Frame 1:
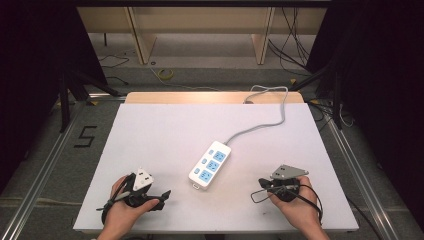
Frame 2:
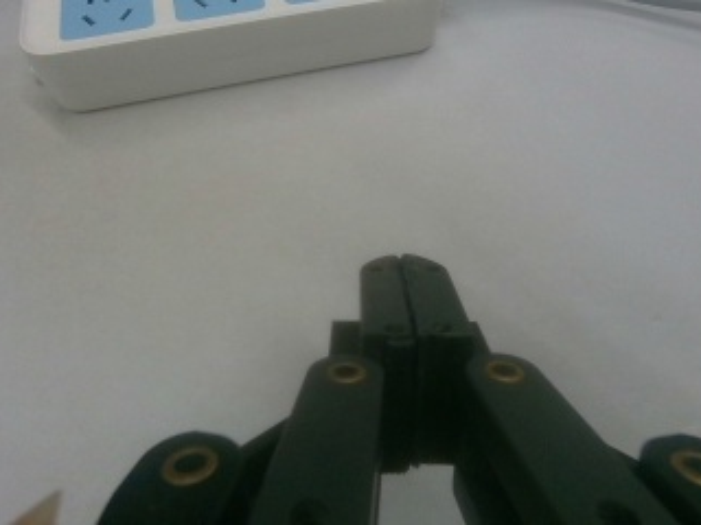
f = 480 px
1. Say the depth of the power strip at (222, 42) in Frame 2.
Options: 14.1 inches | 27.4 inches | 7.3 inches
7.3 inches
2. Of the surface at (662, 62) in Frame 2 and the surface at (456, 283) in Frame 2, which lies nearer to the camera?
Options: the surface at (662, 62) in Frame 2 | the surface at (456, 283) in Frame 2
the surface at (456, 283) in Frame 2
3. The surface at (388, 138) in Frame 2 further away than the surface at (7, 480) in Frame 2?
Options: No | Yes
Yes
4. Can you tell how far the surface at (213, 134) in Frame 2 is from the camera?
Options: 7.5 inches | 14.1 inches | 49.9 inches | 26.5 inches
7.5 inches
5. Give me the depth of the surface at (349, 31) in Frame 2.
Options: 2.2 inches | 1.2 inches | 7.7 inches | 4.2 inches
7.7 inches
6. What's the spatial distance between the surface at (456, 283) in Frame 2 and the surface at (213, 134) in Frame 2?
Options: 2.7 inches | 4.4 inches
4.4 inches
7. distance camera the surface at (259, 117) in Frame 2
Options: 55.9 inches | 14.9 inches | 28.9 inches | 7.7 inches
7.7 inches
